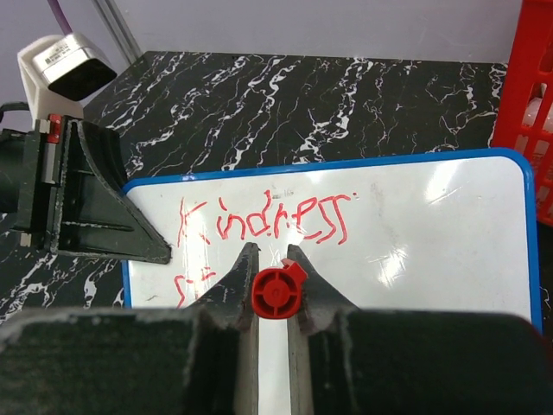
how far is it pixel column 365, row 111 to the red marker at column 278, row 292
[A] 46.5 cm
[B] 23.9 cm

[A]

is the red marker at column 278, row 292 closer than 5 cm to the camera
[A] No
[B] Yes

[A]

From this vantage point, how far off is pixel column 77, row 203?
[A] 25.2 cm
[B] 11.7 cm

[A]

